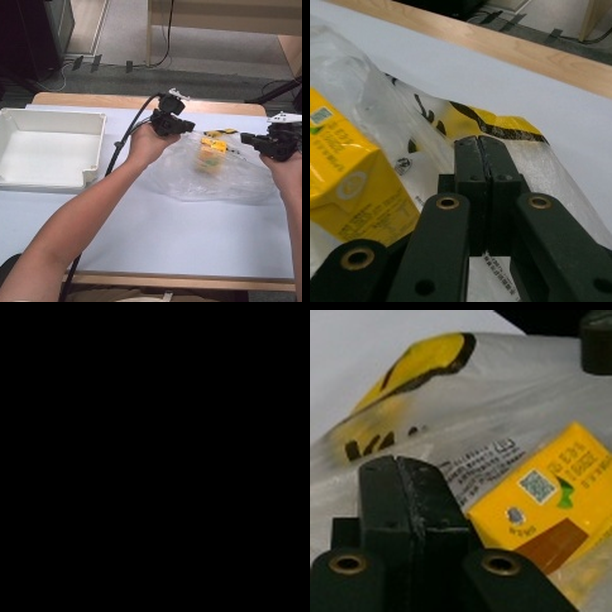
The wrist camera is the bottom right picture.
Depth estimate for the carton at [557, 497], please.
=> 14.8 centimeters.
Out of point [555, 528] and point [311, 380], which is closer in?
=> Point [555, 528].
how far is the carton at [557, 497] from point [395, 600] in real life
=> 8.0 centimeters.
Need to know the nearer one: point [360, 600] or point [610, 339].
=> Point [360, 600].
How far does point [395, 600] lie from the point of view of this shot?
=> 7.9 centimeters.
